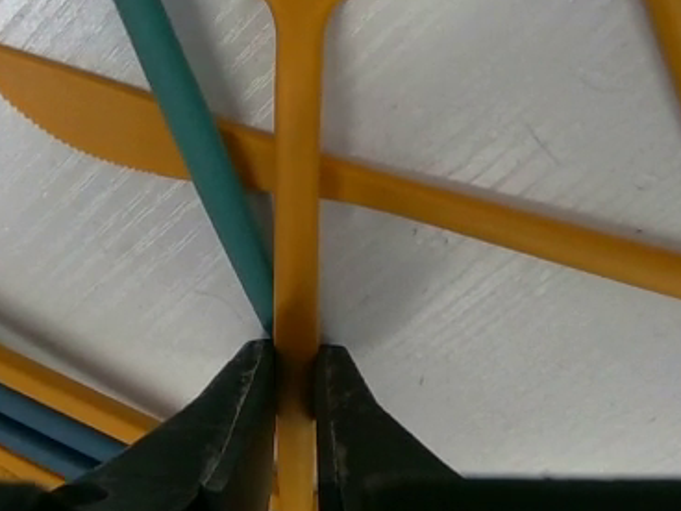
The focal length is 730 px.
The z-distance from the camera to the teal handle at pixel (156, 43) is 11 centimeters.
The depth of the orange knife at pixel (480, 210) is 13 centimeters.
From the lens, the spot at pixel (359, 8) is about 12 centimeters away.
